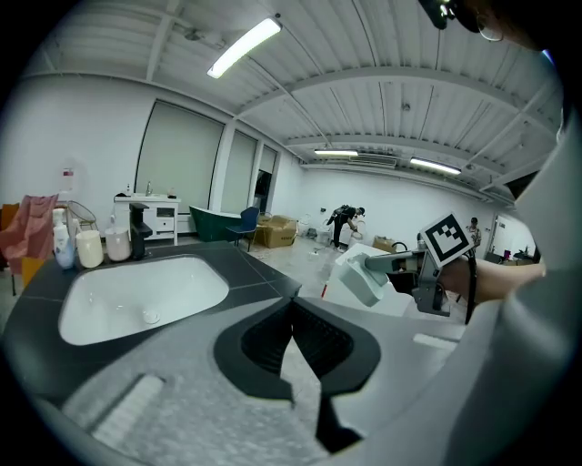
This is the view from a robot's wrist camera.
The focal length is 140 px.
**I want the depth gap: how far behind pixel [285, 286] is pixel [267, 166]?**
3.51 m

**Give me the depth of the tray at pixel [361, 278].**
0.18 m

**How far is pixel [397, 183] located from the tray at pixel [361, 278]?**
4.63 m

